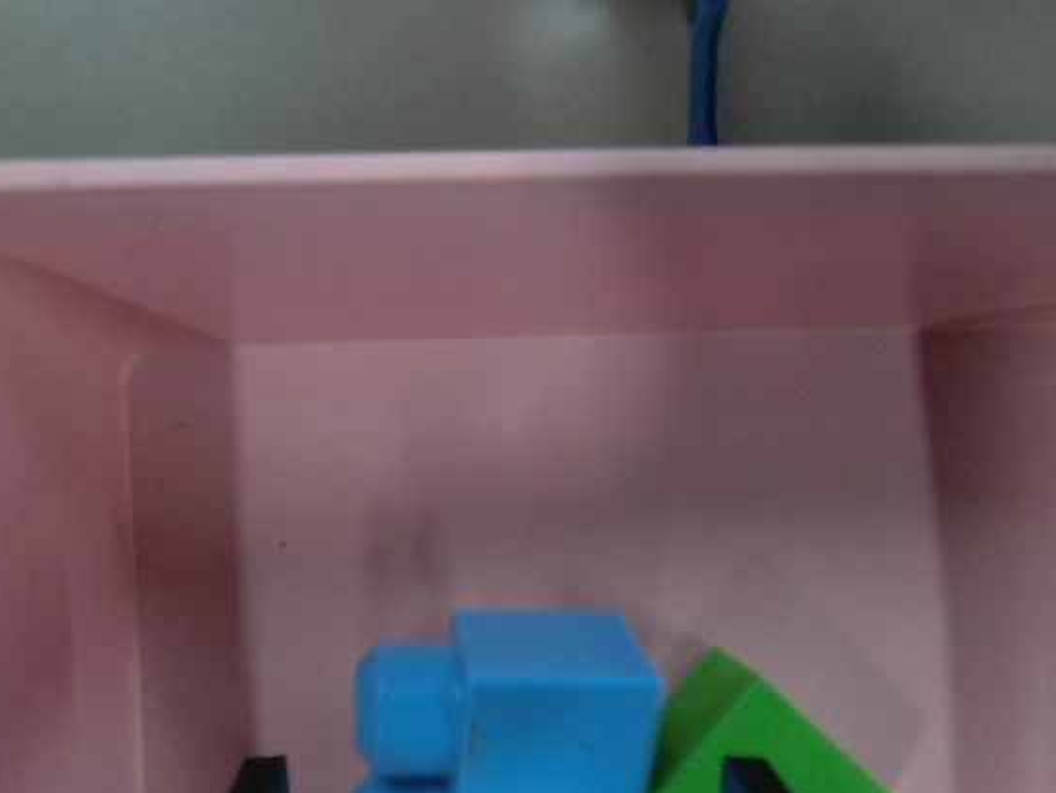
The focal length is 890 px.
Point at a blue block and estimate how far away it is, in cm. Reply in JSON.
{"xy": [506, 740], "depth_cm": 16.1}
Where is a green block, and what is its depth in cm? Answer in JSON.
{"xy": [724, 713], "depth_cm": 20.4}
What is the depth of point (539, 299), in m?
0.199
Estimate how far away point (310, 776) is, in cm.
23.0
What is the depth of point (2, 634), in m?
0.159
